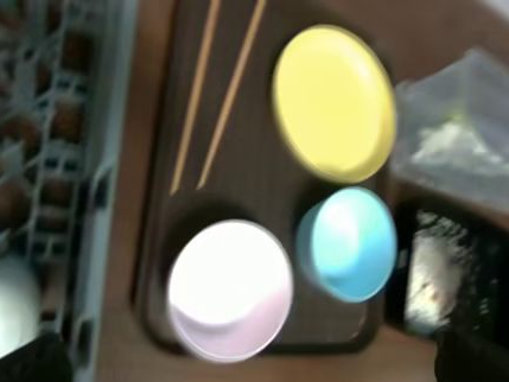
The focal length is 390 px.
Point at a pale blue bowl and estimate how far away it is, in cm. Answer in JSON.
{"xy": [345, 231], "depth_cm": 45.8}
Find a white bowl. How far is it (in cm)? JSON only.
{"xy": [229, 282], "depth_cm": 37.8}
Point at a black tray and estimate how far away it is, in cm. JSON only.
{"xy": [261, 189], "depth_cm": 41.2}
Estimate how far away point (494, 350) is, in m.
0.075
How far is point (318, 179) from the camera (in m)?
0.452
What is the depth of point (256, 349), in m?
0.343
